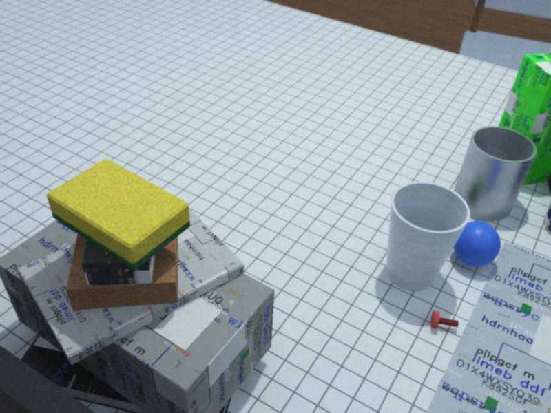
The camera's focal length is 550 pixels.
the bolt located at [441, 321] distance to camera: 618 mm
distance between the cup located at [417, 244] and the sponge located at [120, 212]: 324 mm
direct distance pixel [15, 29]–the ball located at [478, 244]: 1026 mm
